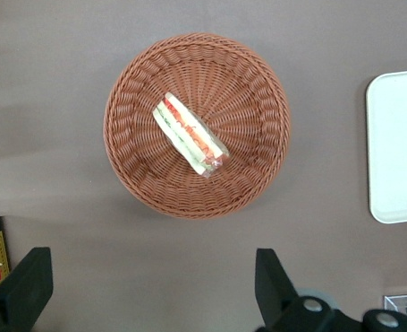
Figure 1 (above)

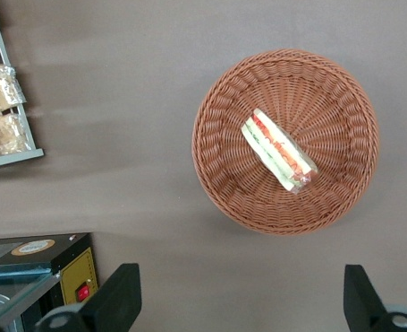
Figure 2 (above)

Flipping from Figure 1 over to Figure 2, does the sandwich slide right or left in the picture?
Right.

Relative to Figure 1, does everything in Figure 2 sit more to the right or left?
Right.

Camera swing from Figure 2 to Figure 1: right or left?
Right.

